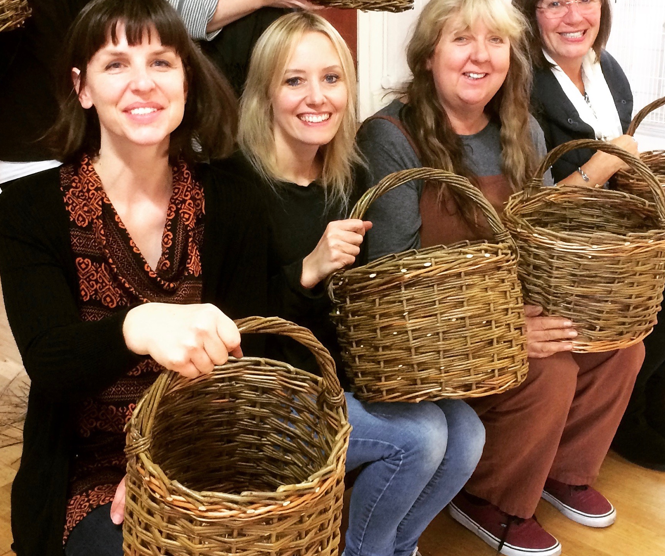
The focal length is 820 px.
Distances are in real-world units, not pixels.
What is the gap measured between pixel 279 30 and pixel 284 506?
959 millimetres

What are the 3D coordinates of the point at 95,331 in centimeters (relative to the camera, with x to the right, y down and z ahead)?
(-30, 7, 104)

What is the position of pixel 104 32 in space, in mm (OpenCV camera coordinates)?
(-336, -361, 1197)

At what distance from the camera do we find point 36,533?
3.81ft

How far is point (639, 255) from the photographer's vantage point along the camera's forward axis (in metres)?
1.49

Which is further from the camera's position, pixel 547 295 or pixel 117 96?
pixel 547 295

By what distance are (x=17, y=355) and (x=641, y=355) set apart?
1805 mm

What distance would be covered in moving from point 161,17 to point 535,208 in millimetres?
880

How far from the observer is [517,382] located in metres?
1.37

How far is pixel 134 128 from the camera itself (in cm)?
120

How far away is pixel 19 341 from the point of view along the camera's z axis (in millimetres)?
1128

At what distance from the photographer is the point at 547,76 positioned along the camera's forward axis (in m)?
2.03

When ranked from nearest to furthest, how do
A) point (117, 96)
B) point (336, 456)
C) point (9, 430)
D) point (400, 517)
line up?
1. point (336, 456)
2. point (117, 96)
3. point (400, 517)
4. point (9, 430)

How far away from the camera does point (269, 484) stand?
1.32 metres

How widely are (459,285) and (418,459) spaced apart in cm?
33

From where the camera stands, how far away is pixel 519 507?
5.51 feet

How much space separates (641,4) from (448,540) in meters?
2.26

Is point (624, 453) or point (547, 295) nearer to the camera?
point (547, 295)

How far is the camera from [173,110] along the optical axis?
1.24 m

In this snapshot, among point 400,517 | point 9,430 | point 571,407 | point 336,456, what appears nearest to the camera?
point 336,456

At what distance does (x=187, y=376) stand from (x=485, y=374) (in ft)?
1.79

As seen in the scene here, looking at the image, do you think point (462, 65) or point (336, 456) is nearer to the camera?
point (336, 456)

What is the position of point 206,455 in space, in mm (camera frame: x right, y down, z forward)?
(-197, 278, 1279)
